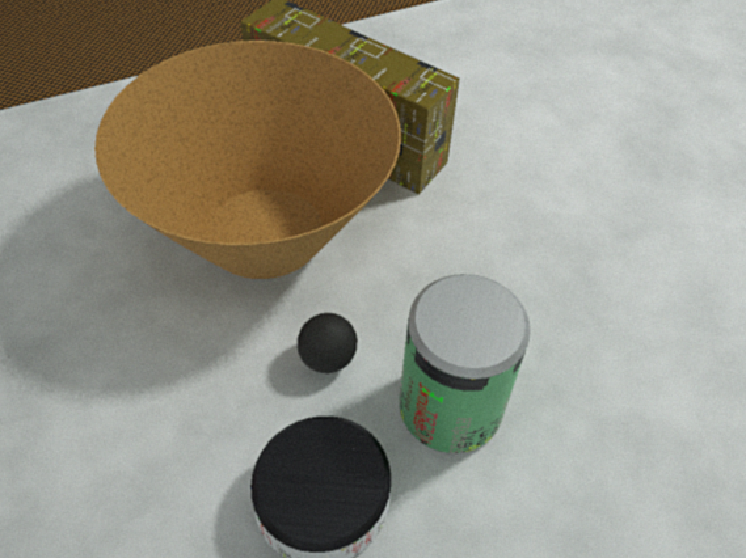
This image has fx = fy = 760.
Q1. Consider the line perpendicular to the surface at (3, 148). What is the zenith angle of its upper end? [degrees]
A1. ~0 degrees

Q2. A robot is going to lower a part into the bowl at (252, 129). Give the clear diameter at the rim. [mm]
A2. ~208 mm

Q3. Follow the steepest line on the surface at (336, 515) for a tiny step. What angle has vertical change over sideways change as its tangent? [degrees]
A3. ~0 degrees

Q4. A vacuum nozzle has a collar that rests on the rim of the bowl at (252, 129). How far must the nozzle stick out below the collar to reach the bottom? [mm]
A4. ~112 mm

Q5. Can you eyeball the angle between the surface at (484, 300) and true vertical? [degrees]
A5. ~90 degrees

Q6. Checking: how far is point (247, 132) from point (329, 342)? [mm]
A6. ~212 mm

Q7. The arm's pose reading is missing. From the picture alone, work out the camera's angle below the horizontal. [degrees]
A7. ~53 degrees

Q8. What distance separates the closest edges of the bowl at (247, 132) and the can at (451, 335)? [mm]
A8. ~70 mm

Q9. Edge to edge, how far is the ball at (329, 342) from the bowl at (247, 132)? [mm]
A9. ~43 mm

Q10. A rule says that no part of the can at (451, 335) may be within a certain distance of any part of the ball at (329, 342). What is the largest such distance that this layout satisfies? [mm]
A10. ~37 mm

